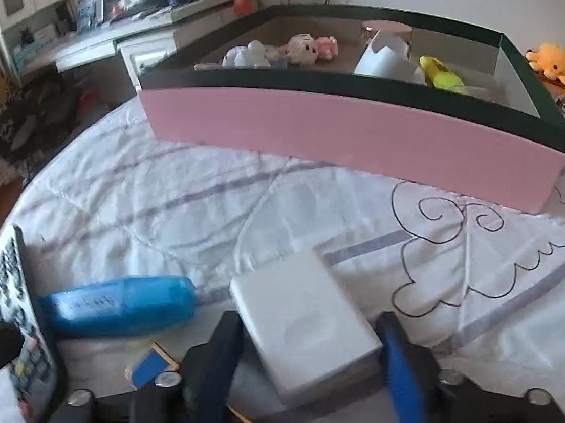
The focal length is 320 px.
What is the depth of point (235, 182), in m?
0.178
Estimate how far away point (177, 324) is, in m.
0.121
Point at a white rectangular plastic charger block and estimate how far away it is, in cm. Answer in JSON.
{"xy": [314, 343], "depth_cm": 9.9}
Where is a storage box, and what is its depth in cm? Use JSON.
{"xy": [502, 151], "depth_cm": 13.5}
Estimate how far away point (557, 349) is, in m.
0.099
